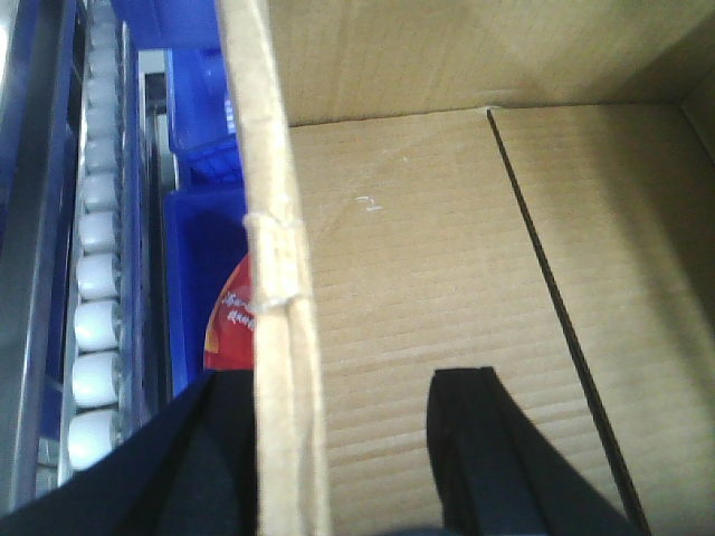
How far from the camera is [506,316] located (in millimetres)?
287

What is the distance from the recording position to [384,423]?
0.276 m

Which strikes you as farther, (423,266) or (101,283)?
(101,283)

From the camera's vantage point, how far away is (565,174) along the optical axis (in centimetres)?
33.4

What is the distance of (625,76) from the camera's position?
349mm

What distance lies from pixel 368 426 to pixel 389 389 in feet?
0.068

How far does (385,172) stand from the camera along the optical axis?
1.034ft

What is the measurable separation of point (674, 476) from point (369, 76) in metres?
0.255

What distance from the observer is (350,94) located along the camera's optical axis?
307 millimetres

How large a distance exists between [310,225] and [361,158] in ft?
0.165

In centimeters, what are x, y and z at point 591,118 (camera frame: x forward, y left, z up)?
(35.8, -15.9, 8.1)

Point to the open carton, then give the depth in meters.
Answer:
[425, 247], 0.302 meters

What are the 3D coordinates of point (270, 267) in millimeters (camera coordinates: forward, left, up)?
(89, 12, -4)

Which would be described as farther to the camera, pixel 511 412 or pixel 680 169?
pixel 680 169

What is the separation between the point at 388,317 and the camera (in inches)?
11.14

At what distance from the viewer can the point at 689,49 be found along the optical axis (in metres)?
0.329

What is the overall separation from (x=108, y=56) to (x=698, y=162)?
45.8 centimetres

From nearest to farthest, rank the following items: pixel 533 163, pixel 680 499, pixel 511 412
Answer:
1. pixel 511 412
2. pixel 680 499
3. pixel 533 163
